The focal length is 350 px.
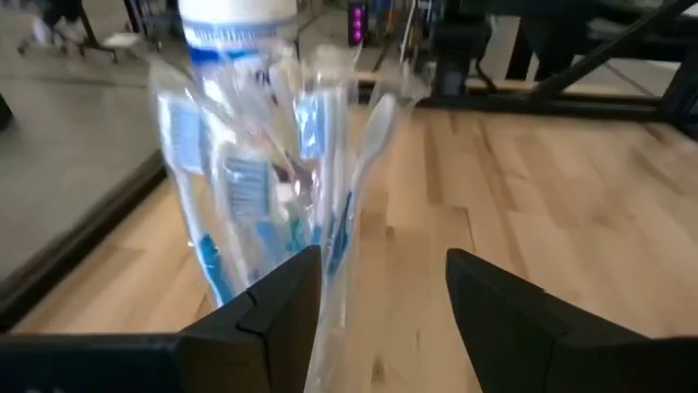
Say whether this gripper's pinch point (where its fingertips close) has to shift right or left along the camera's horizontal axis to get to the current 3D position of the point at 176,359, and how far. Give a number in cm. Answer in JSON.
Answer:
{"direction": "left", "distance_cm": 2.8}

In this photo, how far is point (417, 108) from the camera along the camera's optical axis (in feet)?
2.02

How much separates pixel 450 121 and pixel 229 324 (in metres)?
0.60

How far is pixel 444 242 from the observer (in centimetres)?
35.4

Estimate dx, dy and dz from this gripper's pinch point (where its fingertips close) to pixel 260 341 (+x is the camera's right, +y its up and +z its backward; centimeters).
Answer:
(-2.5, -0.4, 5.2)

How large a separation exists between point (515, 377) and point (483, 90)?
637mm

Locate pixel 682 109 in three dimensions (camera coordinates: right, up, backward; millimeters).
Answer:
(542, 148, -574)

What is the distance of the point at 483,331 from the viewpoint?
81mm

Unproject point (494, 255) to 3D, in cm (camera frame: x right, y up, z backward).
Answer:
(13.7, -5.4, -33.9)

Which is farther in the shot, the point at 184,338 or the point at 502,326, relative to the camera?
the point at 502,326

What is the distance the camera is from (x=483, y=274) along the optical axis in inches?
3.34

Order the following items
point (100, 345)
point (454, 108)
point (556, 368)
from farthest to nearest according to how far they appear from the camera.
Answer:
point (454, 108)
point (556, 368)
point (100, 345)

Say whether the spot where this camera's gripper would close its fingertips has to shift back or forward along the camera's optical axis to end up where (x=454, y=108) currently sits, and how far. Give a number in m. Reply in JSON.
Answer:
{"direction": "forward", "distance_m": 0.513}

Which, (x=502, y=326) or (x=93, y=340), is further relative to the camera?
(x=502, y=326)

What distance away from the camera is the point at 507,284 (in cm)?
7.9

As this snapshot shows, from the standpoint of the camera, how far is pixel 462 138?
0.55 m

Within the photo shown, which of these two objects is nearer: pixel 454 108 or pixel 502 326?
pixel 502 326

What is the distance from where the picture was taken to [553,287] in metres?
0.31

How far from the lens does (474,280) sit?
3.31 inches

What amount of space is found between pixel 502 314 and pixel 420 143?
477 millimetres

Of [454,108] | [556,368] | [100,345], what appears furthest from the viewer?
[454,108]

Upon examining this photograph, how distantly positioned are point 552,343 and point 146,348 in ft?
0.19

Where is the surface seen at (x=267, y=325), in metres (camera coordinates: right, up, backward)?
(-0.015, -0.022, -0.061)

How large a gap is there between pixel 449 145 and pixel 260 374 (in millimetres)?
509

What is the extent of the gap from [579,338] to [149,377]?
0.06 meters

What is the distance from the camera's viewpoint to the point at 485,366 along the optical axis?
0.266 feet

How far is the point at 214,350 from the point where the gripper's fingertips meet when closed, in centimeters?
7.2
